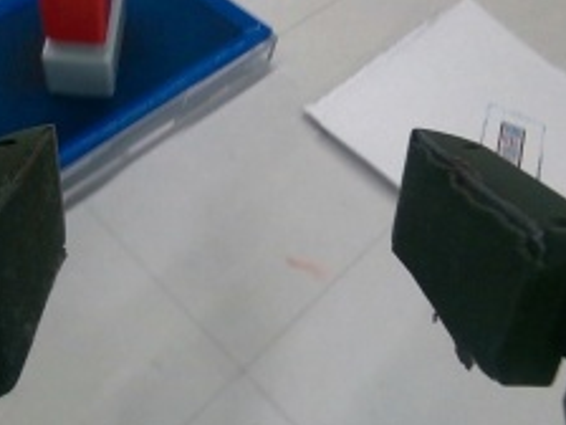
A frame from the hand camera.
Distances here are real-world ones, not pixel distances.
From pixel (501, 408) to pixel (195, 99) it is 14.4 centimetres.
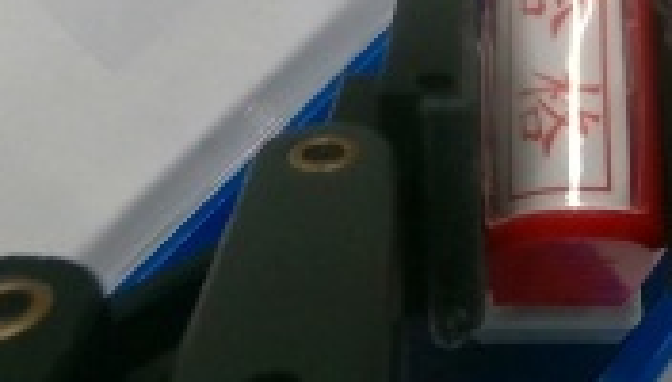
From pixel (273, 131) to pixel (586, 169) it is 9.8 centimetres.
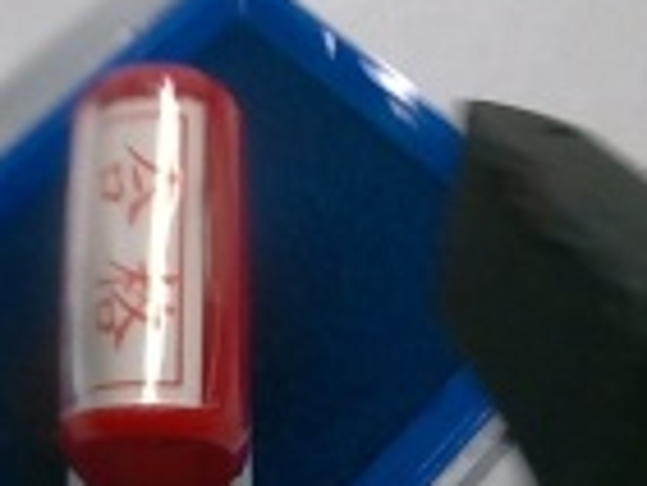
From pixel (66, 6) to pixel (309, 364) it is 8.6 centimetres.
